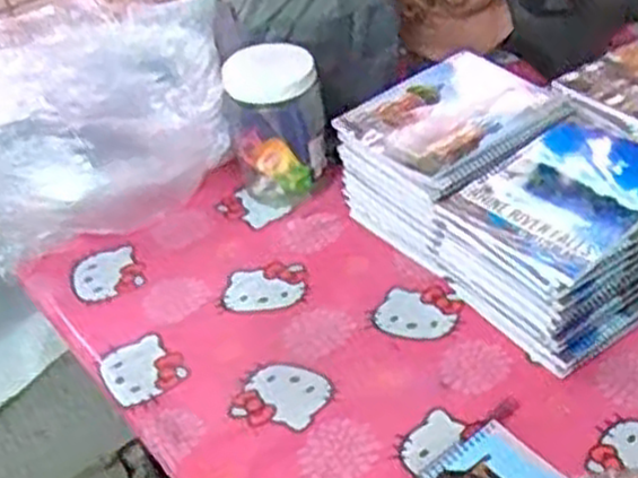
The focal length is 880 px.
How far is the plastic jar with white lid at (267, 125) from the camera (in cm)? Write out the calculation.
Endpoints: (263, 43), (292, 205)
Actual size ≈ 18.3 cm
Size in pixels = sqrt((292 - 263)^2 + (205 - 43)^2) = 165 px
Depth = focal length * actual size / size in pixels = 880 * 18.3 / 165 = 97.6 cm
